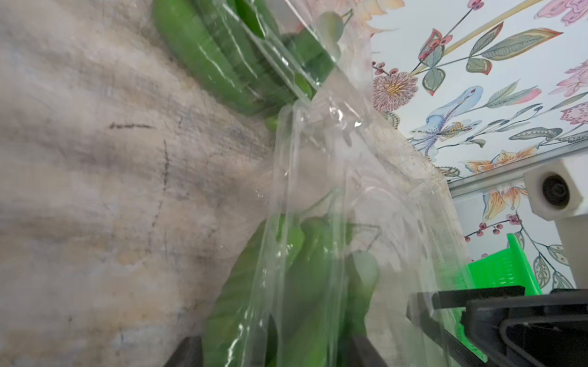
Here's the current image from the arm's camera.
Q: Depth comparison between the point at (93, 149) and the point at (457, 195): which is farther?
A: I'd go with the point at (457, 195).
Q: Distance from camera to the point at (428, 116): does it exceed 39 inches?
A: No
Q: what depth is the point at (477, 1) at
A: Approximately 12.8 inches.
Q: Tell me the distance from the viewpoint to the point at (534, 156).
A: The depth is 28.2 inches.
